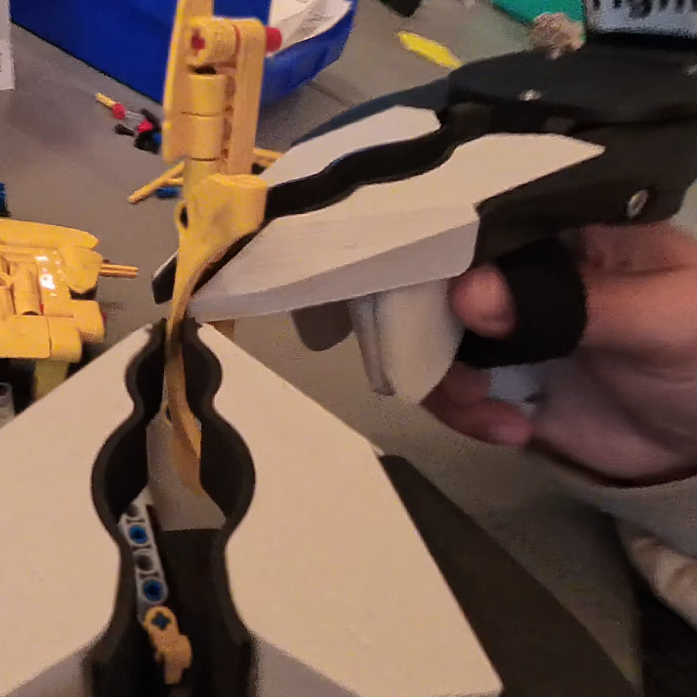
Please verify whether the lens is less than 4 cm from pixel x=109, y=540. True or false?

False.

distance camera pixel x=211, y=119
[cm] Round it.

~13 cm.

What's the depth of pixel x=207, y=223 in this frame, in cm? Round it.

~14 cm.

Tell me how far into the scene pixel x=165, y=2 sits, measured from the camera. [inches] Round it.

~17 in.

